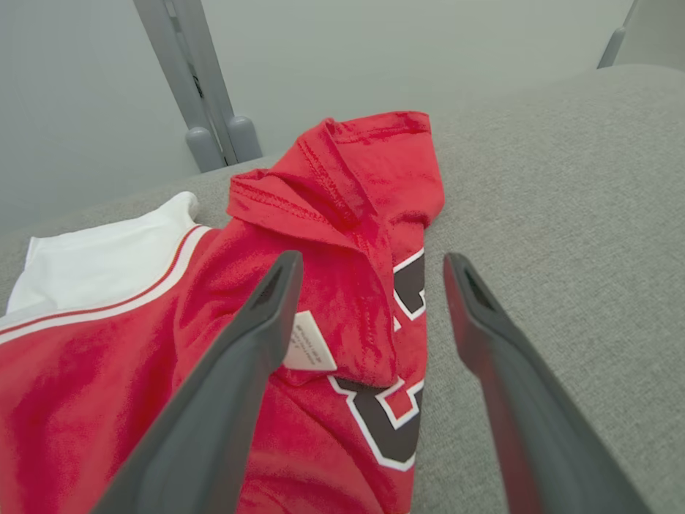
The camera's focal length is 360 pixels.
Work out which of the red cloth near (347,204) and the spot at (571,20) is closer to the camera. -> red cloth near (347,204)
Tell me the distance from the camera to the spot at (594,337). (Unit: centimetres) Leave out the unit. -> 18.6
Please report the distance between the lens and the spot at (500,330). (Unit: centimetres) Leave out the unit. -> 7.6
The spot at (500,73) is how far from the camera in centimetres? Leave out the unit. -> 75.1
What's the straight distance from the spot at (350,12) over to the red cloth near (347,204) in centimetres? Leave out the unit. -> 49.7
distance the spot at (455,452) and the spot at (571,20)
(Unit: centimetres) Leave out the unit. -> 94.8
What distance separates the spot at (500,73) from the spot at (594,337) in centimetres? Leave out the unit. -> 75.3
